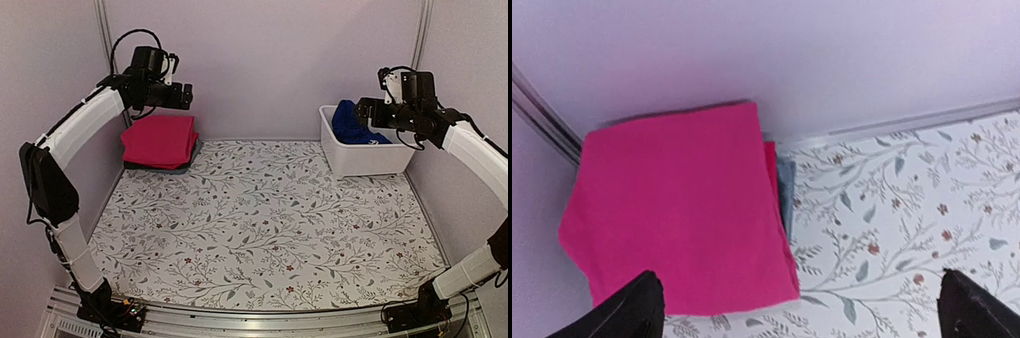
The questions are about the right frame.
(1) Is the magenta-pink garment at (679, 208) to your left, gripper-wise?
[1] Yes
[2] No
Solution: 1
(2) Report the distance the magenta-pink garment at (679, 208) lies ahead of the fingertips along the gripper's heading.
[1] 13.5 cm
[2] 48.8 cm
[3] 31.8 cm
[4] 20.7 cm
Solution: 4
